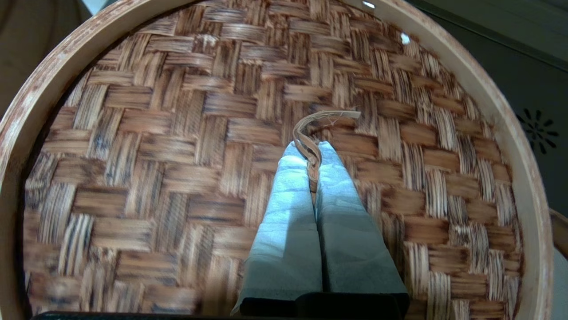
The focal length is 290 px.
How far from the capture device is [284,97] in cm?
15.0

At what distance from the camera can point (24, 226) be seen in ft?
0.40

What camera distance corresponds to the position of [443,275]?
0.14 meters

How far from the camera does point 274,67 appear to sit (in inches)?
6.16

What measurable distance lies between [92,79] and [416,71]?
0.587ft

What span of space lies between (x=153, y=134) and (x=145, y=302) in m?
0.07

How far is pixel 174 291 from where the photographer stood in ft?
0.39

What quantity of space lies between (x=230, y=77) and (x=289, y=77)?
1.25 inches

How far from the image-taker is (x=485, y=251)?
0.471ft

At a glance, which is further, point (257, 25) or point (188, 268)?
point (257, 25)

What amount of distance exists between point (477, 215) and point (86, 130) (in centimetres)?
20.0

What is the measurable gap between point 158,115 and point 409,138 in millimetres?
130

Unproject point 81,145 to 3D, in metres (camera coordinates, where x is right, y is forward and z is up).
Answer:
(-0.096, 0.133, 0.008)

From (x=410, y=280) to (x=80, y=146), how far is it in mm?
166

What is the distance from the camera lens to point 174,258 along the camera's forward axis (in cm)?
12.2

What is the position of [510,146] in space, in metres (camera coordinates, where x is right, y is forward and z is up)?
(0.129, 0.163, 0.010)

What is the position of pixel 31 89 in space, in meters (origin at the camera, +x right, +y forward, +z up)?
(-0.119, 0.133, 0.035)

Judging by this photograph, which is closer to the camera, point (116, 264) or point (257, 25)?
point (116, 264)

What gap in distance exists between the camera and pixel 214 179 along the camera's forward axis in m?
0.13

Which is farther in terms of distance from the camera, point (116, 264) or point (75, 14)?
point (75, 14)

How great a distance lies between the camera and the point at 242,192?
132 mm
